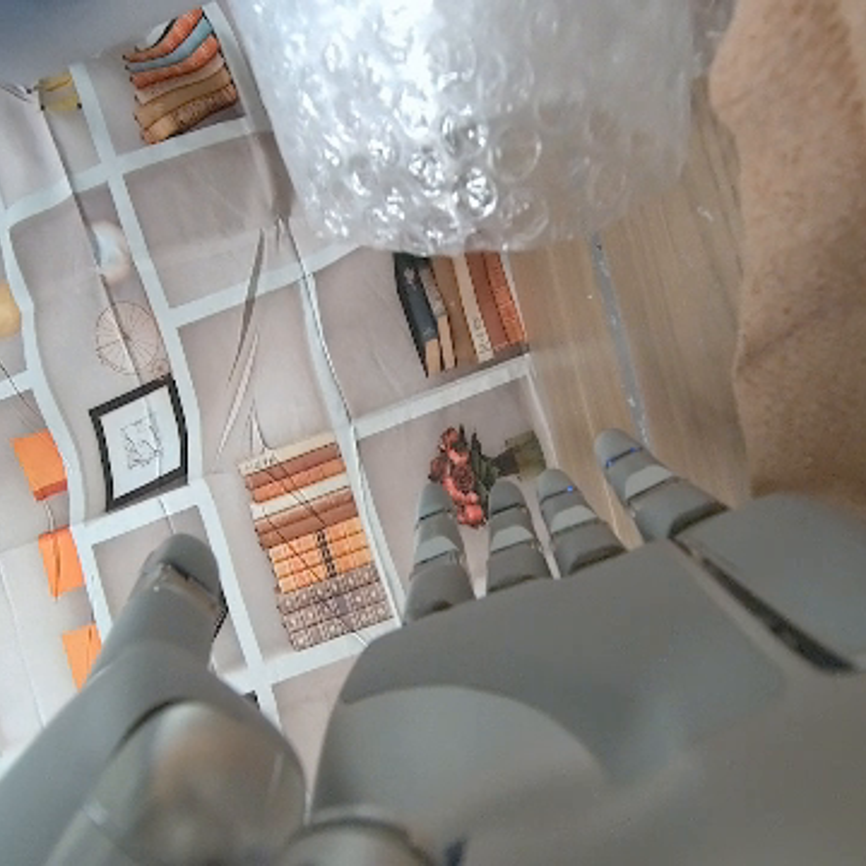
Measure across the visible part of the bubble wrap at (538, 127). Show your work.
True size ≈ 10.4 cm
Endpoints: (275, 127), (689, 127)
Apparent size = 689 - 275 = 414 px
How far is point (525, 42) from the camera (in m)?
0.10
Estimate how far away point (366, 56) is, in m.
0.11
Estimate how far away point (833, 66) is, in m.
0.07
